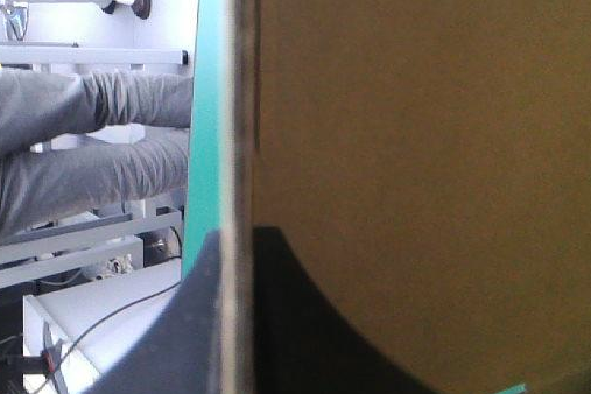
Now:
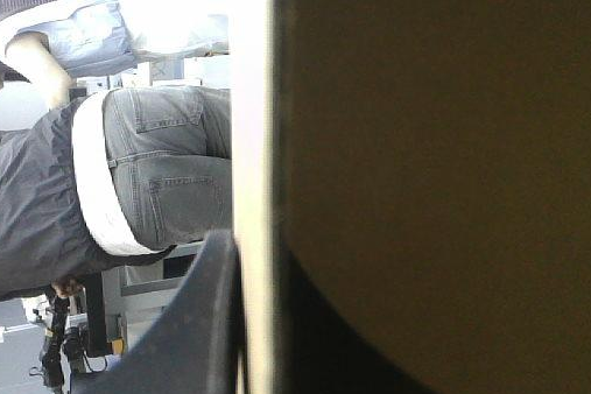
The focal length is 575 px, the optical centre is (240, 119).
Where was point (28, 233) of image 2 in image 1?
out of view
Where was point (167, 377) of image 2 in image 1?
on the gripper
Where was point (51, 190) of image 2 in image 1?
out of view
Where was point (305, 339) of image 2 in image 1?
on the gripper
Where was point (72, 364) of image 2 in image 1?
out of view
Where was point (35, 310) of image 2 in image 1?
out of view
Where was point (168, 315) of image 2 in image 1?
on the gripper
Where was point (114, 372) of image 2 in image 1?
on the gripper
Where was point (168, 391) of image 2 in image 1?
on the gripper
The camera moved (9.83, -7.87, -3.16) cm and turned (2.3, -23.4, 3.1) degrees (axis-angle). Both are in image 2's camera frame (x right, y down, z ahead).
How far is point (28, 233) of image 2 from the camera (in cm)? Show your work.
Match in image 1: out of view, so can't triangulate
Depth ~ 124.7 cm
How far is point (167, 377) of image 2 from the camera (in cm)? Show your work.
Match in image 1: it moves with the camera, so can't triangulate
Depth ~ 6.8 cm
